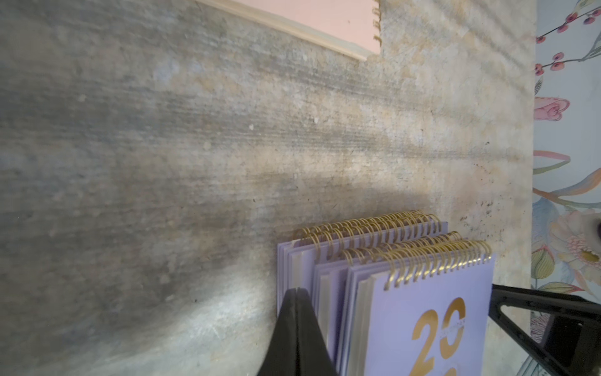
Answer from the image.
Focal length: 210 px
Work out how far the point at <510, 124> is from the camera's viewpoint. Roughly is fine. 34 centimeters
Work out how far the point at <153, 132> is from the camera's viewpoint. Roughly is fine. 10 centimeters
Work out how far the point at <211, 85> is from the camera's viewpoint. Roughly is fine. 11 centimeters
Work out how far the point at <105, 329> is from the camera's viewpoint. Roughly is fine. 9 centimeters
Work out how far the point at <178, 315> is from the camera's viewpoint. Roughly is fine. 10 centimeters
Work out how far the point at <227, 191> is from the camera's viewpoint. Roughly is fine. 11 centimeters
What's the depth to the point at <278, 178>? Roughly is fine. 13 centimeters
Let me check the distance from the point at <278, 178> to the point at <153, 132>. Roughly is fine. 7 centimeters
